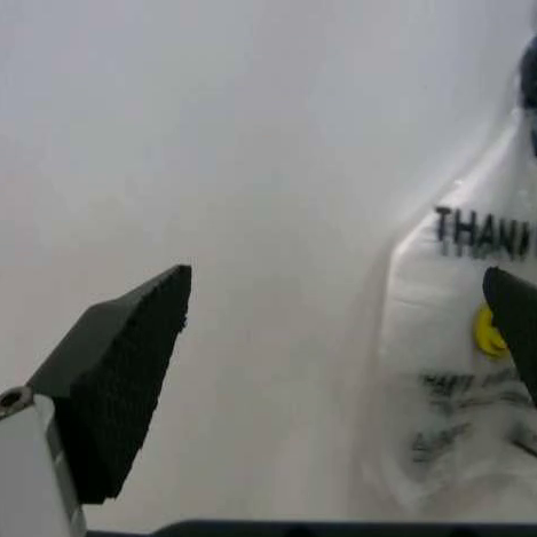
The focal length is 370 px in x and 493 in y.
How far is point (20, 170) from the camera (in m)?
0.402
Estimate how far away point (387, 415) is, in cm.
44.1
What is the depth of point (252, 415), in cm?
49.2
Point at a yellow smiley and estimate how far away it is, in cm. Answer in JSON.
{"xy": [489, 340], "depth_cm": 45.4}
